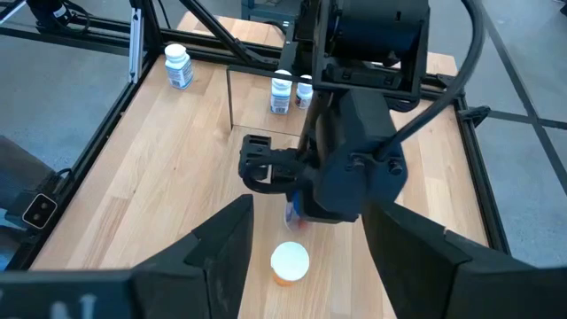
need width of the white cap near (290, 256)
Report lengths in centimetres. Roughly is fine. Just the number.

4

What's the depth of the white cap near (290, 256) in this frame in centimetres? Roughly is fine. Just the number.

35

